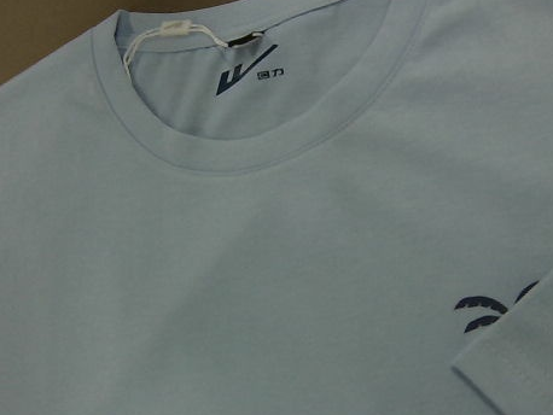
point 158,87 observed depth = 303 mm.
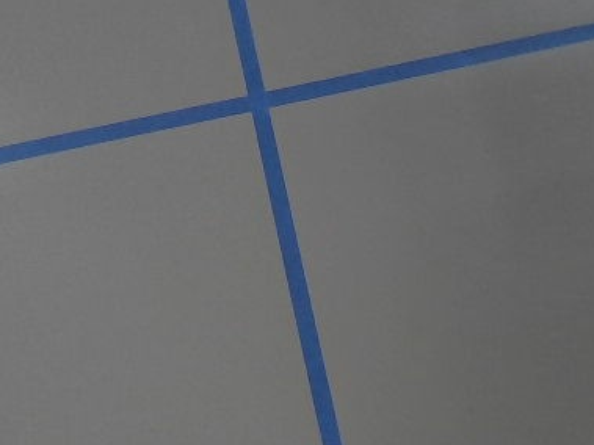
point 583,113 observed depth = 410 mm.
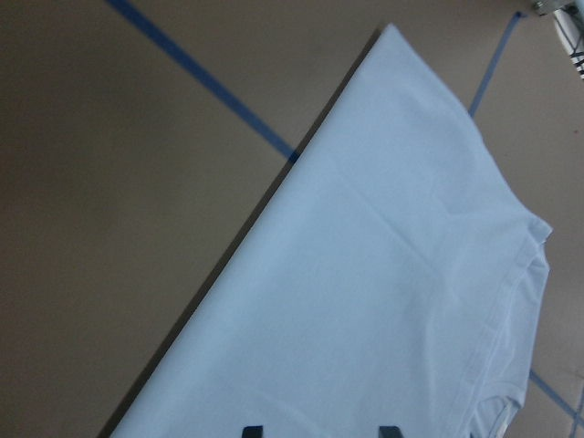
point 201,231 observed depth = 279 mm.
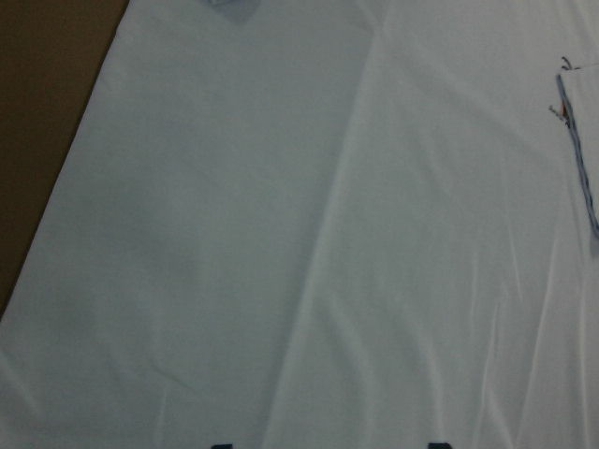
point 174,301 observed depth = 222 mm.
